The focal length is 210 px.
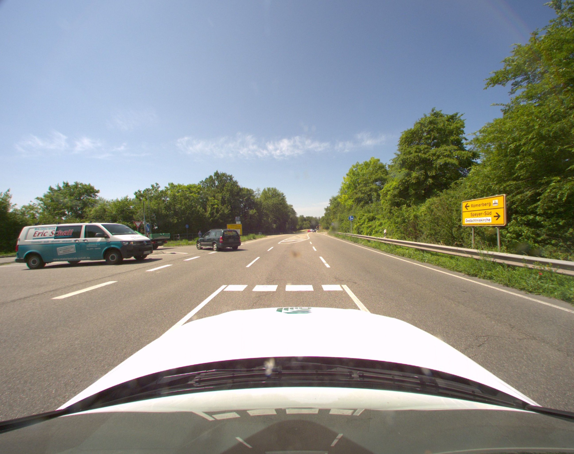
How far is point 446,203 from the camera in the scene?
1173cm

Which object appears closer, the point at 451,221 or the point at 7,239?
the point at 451,221

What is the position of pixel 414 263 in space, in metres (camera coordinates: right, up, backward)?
(4.96, -1.50, -8.60)

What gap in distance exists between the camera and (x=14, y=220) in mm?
24748

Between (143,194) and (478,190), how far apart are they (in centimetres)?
4708

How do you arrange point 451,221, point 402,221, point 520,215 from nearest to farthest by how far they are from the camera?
point 520,215
point 451,221
point 402,221

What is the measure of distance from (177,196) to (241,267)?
3832 cm

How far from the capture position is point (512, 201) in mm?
7711

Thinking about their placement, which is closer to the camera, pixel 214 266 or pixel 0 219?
pixel 214 266

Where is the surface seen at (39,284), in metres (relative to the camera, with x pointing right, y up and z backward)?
(-7.08, -1.64, -6.05)

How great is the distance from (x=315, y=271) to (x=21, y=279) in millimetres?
9566

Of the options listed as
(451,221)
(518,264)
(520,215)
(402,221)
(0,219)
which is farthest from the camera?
(0,219)

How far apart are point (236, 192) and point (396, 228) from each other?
4105 centimetres

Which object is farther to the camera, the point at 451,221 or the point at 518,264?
the point at 451,221

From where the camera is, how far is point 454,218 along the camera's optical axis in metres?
11.2

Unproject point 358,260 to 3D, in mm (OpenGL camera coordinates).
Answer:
(2997, -1519, -9571)

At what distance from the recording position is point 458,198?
12.2 m

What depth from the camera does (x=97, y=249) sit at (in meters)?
9.45

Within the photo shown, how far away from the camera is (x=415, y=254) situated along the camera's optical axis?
991cm

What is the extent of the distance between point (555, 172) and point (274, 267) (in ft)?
33.1

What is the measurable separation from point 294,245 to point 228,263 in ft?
32.6

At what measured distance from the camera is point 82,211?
109 feet

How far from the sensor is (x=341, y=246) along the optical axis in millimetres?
16653
